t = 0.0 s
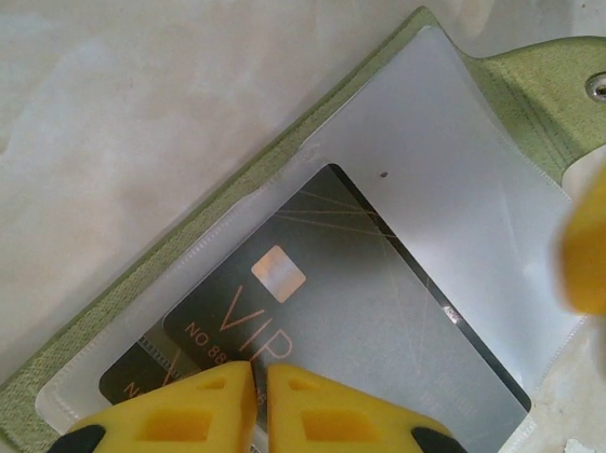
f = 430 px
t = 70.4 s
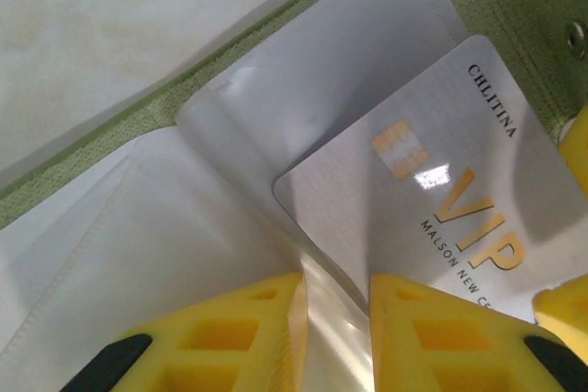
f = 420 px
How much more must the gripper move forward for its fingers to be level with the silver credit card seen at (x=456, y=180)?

Estimated 1.0 cm.

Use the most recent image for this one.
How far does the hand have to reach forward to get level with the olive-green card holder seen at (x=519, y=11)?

6.1 cm or so.

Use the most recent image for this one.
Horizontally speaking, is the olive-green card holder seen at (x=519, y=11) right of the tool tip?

Yes

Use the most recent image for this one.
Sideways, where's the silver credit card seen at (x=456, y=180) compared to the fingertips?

Roughly 2.7 cm to the right.

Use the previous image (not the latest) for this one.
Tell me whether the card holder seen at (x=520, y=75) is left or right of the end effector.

Confirmed: right.

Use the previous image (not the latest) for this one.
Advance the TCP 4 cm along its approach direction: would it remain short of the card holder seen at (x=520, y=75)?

Yes

